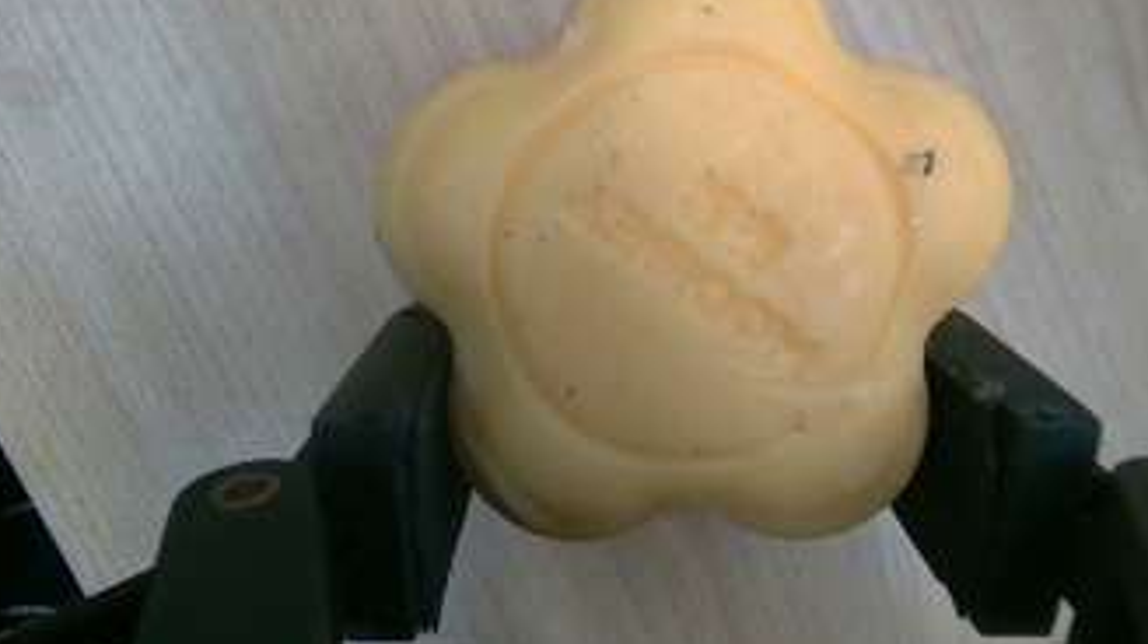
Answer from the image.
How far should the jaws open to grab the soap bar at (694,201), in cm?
Best guess: 6.0 cm.
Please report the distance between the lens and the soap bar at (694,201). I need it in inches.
2.6 in or so.
